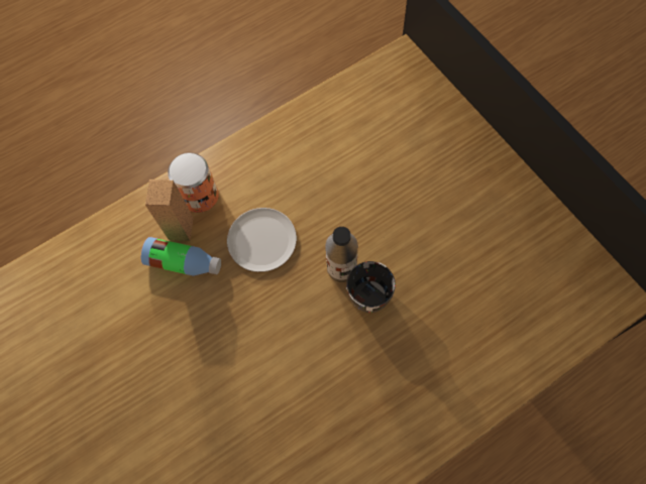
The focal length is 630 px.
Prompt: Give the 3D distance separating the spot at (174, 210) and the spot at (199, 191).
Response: 78 mm

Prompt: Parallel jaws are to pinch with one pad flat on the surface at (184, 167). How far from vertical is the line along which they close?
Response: 0°

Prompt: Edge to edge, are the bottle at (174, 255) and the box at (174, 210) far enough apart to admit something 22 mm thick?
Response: no

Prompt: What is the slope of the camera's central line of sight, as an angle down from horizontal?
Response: 67°

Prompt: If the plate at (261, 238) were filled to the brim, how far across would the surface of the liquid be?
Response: 128 mm

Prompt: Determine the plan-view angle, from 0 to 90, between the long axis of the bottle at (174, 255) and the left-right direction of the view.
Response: 13°

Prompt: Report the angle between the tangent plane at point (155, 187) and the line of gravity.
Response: 90°

